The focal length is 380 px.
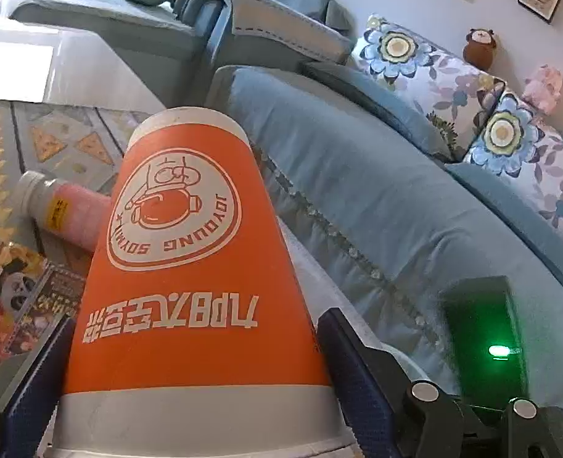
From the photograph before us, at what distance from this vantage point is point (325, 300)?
1.321 feet

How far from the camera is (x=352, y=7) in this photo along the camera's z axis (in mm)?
1852

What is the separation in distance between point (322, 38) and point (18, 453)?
1.672 meters

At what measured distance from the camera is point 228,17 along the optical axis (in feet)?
3.830

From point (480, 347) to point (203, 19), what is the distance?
4.940ft

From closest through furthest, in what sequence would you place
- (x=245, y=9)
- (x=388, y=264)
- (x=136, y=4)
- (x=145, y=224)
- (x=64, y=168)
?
(x=145, y=224), (x=64, y=168), (x=388, y=264), (x=245, y=9), (x=136, y=4)

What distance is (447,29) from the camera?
1.539 meters

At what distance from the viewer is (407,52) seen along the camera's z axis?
139.7 centimetres

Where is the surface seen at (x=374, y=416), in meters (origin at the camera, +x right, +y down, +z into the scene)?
(0.023, 0.042, 0.077)

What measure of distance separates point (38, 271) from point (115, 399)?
0.216 m

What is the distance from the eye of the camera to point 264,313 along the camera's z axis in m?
0.093

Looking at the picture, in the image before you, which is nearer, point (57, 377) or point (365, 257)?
point (57, 377)

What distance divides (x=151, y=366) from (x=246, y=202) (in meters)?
0.062

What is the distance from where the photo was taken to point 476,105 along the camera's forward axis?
4.161 ft

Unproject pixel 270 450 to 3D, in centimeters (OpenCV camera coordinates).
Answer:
(0.0, 4.6, 7.0)

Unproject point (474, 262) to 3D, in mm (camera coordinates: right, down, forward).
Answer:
(444, 75, 783)

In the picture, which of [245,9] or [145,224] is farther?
[245,9]

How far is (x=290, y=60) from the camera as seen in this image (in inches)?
54.40

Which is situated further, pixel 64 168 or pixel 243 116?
pixel 243 116

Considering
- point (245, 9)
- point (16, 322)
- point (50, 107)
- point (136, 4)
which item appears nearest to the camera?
point (16, 322)

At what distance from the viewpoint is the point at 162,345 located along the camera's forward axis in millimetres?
80

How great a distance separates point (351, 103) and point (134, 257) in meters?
1.321

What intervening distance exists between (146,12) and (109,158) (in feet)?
3.701
